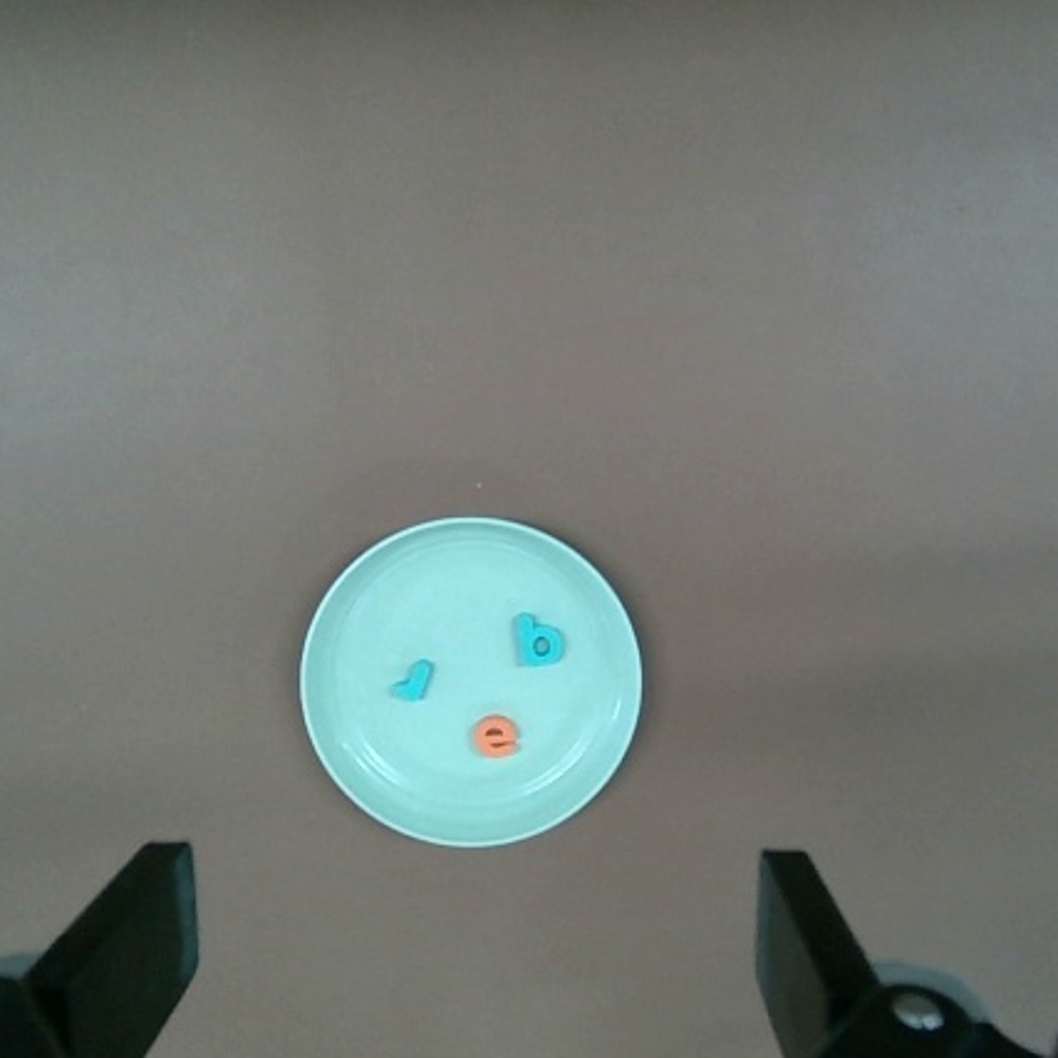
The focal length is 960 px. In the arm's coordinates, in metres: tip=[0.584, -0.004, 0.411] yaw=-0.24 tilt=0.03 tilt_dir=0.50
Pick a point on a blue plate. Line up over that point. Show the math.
Blue plate: at (474, 660)
Spot straight below the gripper: (508, 557)
Offset right in the picture: about -0.022 m
Offset up in the picture: about -0.062 m
Picture right, in the arm's axes = (cos(yaw), sin(yaw)) = (cos(-0.24), sin(-0.24)) = (0.971, -0.238)
Picture up, in the arm's axes = (-sin(yaw), cos(yaw)) = (0.238, 0.971)
Move = offset right * picture right + offset up * picture up = -0.022 * (0.971, -0.238) + (-0.062) * (0.238, 0.971) = (-0.036, -0.055) m
Goal = tip + move = (0.584, -0.004) + (-0.036, -0.055) = (0.548, -0.059) m
Length of the move = sqrt((-0.036)^2 + (-0.055)^2) = 0.066 m
Lined up before the move (within 0.02 m)? 0.066 >= 0.02, so no
